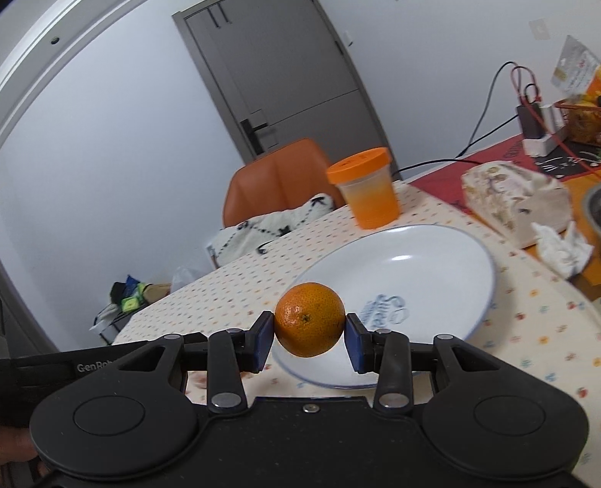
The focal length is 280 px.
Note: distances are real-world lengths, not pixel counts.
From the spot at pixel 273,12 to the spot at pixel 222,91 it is 0.62 meters.
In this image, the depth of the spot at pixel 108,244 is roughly 1.72 meters.
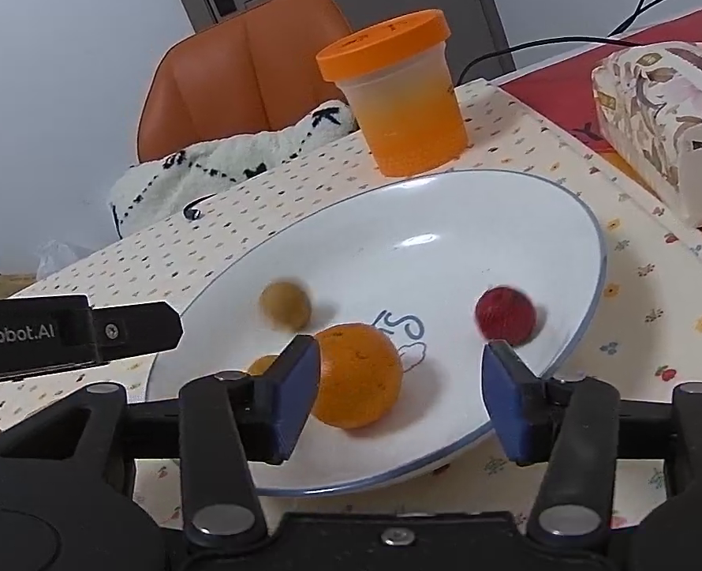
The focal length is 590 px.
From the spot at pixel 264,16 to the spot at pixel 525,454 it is 0.99 meters.
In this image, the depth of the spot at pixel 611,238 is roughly 0.25 meters.
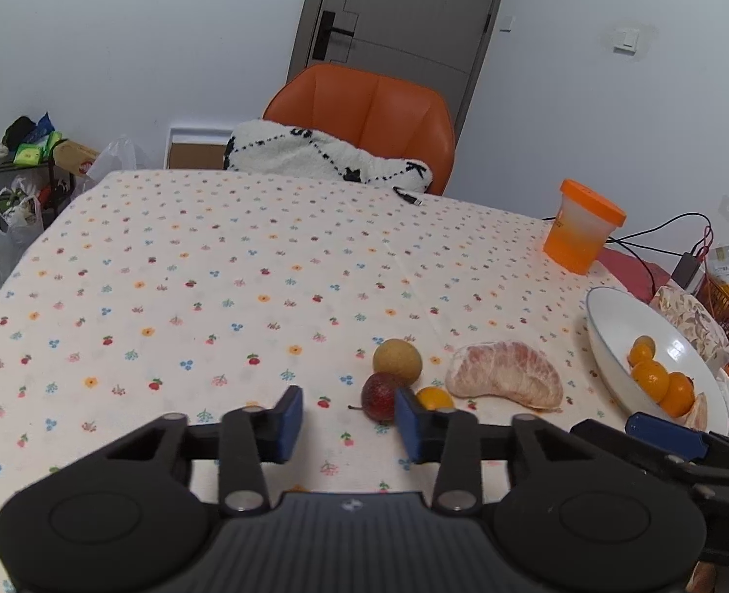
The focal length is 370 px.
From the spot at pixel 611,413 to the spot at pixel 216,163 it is 1.53 meters.
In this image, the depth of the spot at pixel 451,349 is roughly 0.24 meters.
